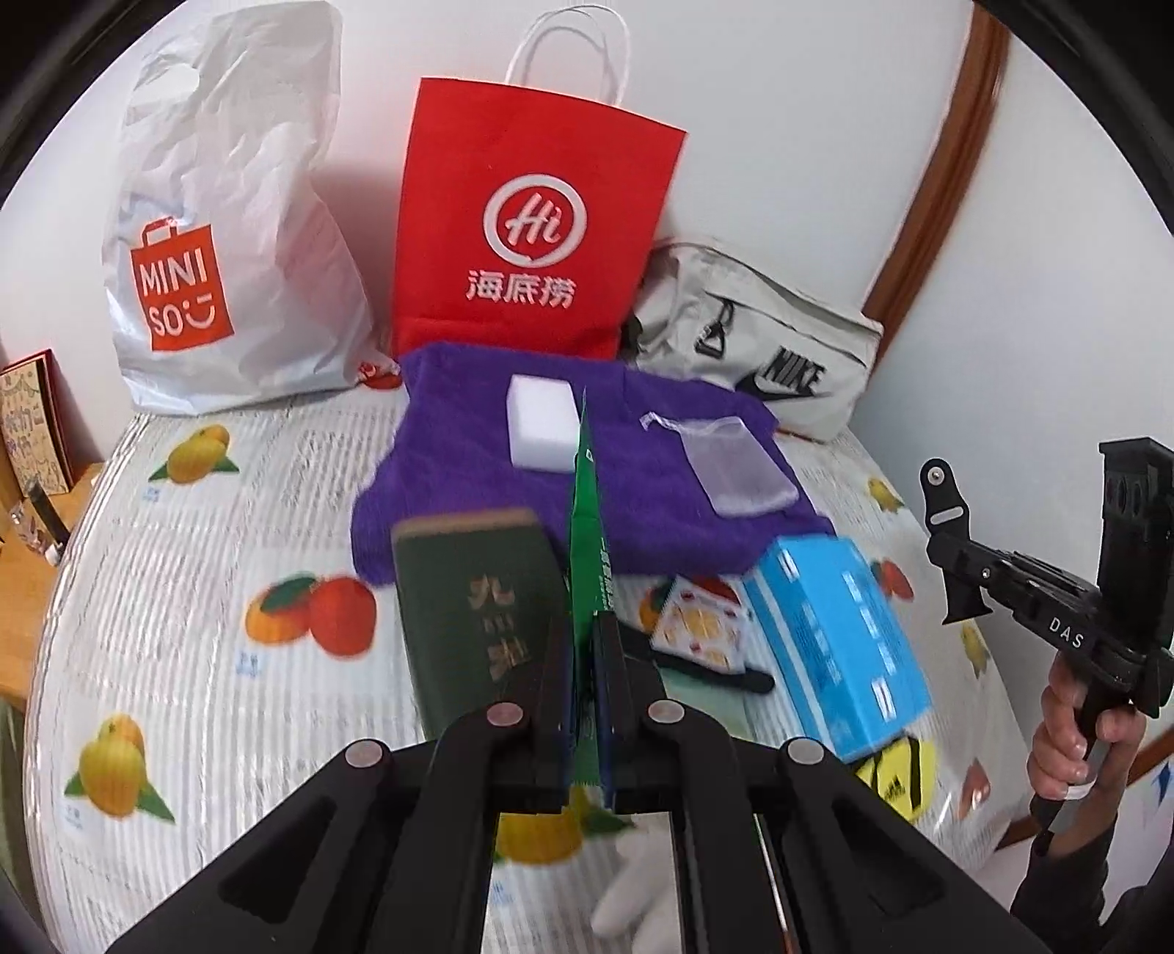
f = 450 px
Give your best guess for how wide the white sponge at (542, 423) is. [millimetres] about 55mm
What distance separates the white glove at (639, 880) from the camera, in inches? about 6.7in
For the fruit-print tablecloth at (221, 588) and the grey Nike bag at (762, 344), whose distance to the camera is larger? the grey Nike bag
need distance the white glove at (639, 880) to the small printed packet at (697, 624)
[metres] about 0.166m
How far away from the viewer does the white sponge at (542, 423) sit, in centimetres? about 32.9cm
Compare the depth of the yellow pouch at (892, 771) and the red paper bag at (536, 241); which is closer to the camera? the yellow pouch
